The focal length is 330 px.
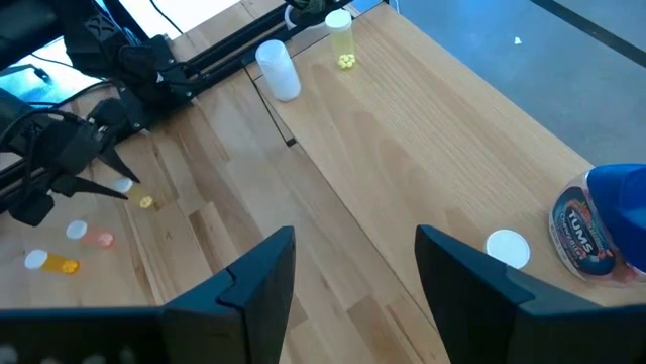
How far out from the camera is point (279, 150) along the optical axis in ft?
1.748

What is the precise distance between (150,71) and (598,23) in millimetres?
2007

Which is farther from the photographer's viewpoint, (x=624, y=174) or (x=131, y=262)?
(x=131, y=262)

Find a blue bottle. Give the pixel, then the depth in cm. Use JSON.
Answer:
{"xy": [604, 222], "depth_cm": 19.8}

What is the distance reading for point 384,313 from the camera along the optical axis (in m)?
0.405

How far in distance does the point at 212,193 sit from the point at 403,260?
13.75 inches

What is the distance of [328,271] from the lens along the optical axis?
0.439 m

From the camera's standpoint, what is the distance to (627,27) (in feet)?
5.066

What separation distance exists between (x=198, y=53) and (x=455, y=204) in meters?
0.603

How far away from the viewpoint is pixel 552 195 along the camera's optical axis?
0.278 metres

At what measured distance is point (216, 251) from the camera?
476 mm

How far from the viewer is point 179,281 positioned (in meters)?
0.466

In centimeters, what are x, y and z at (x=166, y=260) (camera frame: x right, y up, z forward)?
(-24.3, -11.6, 48.3)

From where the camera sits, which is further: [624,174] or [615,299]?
[615,299]

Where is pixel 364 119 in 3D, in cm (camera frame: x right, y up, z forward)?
(3.7, 6.6, 34.6)

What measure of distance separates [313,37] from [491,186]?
28.0 centimetres

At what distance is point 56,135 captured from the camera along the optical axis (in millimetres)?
385

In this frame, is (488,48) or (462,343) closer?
(462,343)
